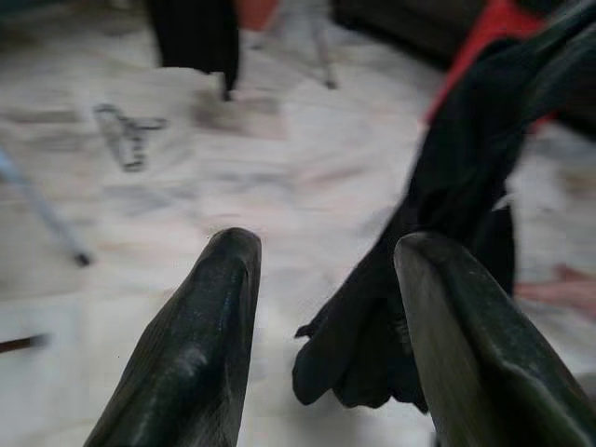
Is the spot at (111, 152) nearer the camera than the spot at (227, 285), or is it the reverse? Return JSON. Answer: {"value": "spot at (227, 285)"}
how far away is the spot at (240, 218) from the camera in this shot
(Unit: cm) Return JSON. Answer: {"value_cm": 99.4}
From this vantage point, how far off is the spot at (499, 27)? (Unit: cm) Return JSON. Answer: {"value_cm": 103.3}
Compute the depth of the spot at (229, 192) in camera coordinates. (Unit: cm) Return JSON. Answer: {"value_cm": 104.5}
